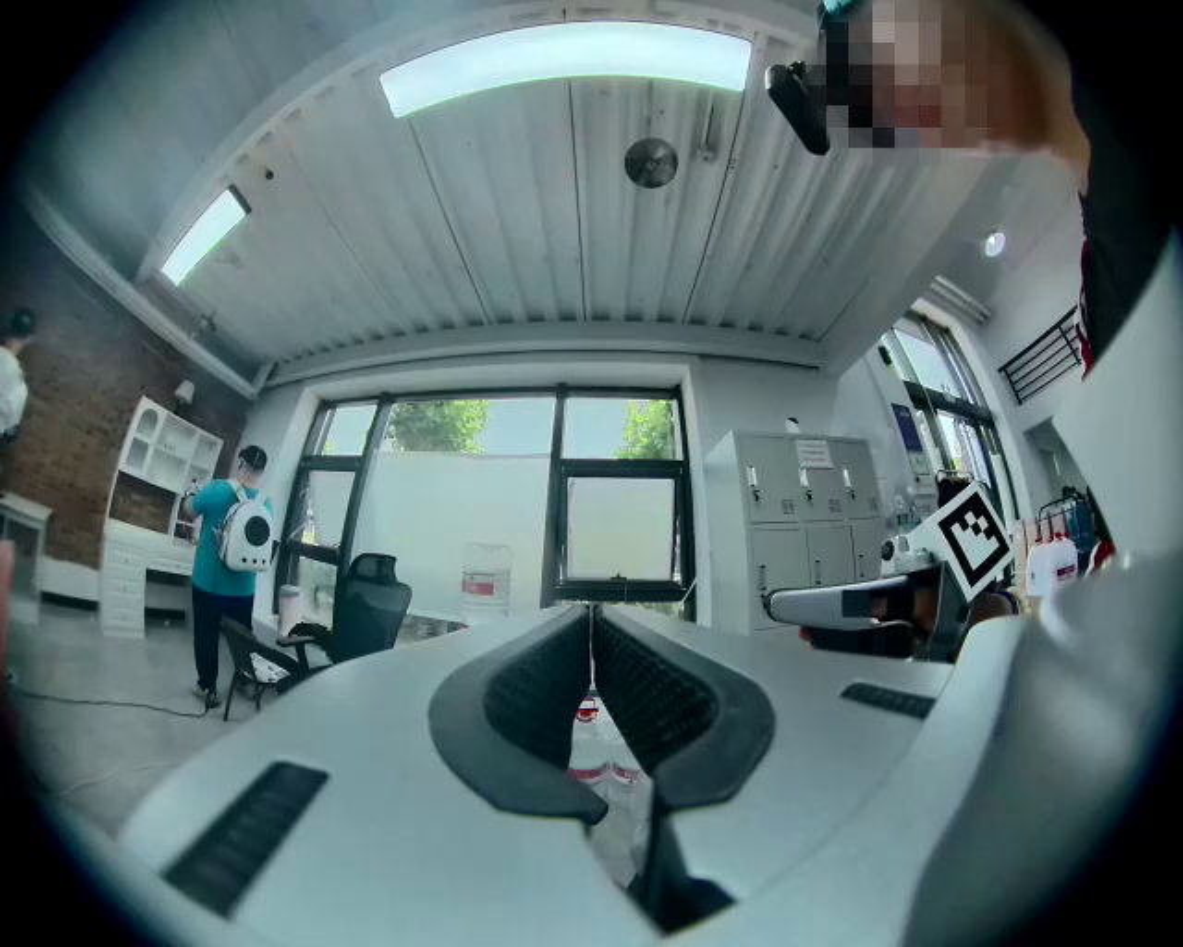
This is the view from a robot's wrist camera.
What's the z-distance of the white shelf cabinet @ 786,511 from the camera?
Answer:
around 123.3 cm
